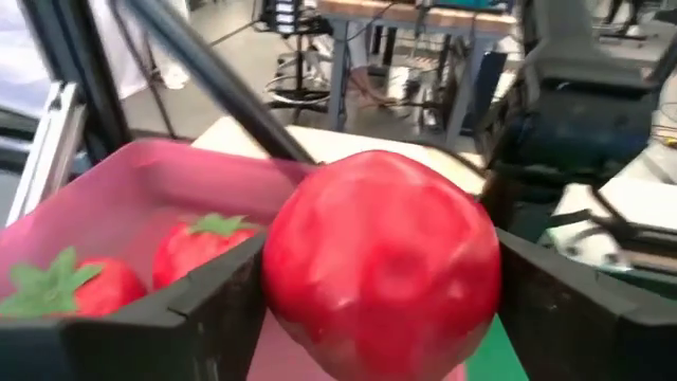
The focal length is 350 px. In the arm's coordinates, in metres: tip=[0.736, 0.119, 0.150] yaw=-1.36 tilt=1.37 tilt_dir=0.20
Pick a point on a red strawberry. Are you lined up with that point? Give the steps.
Red strawberry: pixel (381, 266)
Going straight down, the gripper lands at: (371, 250)
Gap right in the image ≈ -0.003 m
Gap up in the image ≈ -0.029 m
Image right, in the arm's axes = (cos(yaw), sin(yaw)) = (cos(-1.36), sin(-1.36)) = (0.209, -0.978)
Image up, in the arm's axes = (-sin(yaw), cos(yaw)) = (0.978, 0.209)
Move = gap right * image right + gap up * image up = -0.003 * (0.209, -0.978) + (-0.029) * (0.978, 0.209) = (-0.029, -0.003) m
New position = tip + move = (0.736, 0.119) + (-0.029, -0.003) = (0.707, 0.116) m
Length of the move = sqrt((-0.029)^2 + (-0.003)^2) = 0.029 m
Lined up (within 0.02 m)? 0.029 >= 0.02, so no
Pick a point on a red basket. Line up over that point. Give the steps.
Red basket: pixel (128, 180)
Going straight down, the gripper lands at: (371, 250)
Gap right in the image ≈ -0.173 m
Gap up in the image ≈ 0.154 m
Image right, in the arm's axes = (cos(yaw), sin(yaw)) = (cos(-1.36), sin(-1.36)) = (0.209, -0.978)
Image up, in the arm's axes = (-sin(yaw), cos(yaw)) = (0.978, 0.209)
Move = gap right * image right + gap up * image up = -0.173 * (0.209, -0.978) + 0.154 * (0.978, 0.209) = (0.114, 0.201) m
New position = tip + move = (0.736, 0.119) + (0.114, 0.201) = (0.850, 0.320) m
Length of the move = sqrt(0.114^2 + 0.201^2) = 0.231 m
Already lined up (within 0.02 m)? 0.231 >= 0.02, so no
